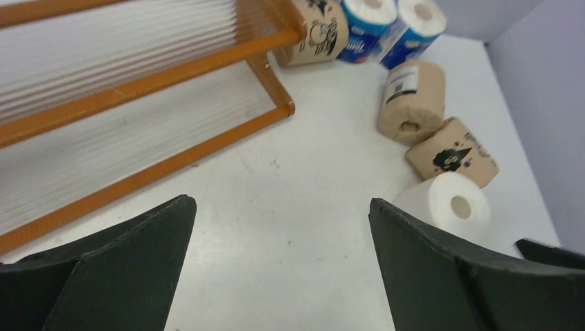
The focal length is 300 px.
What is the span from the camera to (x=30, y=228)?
1.159ft

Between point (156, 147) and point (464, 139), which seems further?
point (464, 139)

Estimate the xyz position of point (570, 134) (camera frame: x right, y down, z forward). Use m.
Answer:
(0.591, -0.074, 0.622)

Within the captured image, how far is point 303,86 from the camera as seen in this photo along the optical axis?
56.3cm

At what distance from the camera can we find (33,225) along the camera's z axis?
0.35 metres

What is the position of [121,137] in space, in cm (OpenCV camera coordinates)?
(-25.0, -4.7, 43.9)

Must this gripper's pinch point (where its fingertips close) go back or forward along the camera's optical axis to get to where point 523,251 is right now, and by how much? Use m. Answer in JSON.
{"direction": "forward", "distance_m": 0.149}

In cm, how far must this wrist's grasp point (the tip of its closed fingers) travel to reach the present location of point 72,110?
25.3

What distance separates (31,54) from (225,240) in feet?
1.31

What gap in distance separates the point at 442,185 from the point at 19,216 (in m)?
0.57

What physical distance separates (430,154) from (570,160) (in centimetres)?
37.8

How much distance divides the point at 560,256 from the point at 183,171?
45.4 centimetres

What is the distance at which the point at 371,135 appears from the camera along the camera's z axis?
566mm

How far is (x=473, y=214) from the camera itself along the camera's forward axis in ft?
1.44

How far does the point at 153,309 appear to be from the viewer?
10.7 cm

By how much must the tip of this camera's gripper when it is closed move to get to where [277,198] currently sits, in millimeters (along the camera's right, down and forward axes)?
(-16, 29, 324)

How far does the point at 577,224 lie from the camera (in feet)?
1.99

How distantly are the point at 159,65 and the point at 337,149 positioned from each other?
333mm

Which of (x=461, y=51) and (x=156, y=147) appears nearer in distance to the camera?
(x=156, y=147)

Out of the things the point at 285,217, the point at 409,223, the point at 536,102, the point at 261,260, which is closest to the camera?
the point at 409,223

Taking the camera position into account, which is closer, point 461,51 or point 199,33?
point 199,33

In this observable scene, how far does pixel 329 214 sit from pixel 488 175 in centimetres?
26.2

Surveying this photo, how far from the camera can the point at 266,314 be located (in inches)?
16.17

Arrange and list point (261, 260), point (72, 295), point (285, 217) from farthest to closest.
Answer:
1. point (285, 217)
2. point (261, 260)
3. point (72, 295)

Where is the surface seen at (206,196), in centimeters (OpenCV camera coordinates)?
(-12.5, 4.1, 44.5)

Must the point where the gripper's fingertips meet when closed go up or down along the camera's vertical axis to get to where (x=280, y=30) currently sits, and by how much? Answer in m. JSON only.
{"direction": "up", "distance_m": 0.204}

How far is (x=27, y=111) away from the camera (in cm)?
41.7
